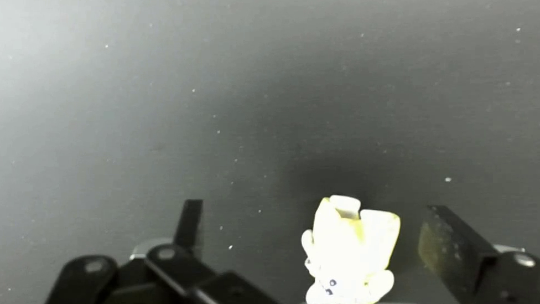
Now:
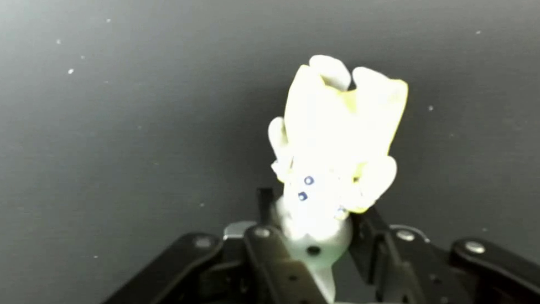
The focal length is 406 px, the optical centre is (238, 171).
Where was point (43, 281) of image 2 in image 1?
out of view
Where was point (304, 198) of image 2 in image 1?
moved
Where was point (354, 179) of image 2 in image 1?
moved
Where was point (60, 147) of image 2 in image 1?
hidden
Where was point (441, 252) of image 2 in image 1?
on the gripper
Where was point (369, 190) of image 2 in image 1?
moved
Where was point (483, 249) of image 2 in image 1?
on the gripper
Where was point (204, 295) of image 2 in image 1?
on the gripper
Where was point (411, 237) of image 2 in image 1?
on the gripper
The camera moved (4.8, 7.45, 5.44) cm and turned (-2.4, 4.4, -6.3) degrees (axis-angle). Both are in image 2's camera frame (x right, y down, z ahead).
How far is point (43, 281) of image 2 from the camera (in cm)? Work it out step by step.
In image 1: out of view, so can't triangulate
Depth: about 22.4 cm
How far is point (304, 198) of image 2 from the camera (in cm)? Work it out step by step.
In image 1: it moved, so can't triangulate
Depth: about 14.8 cm
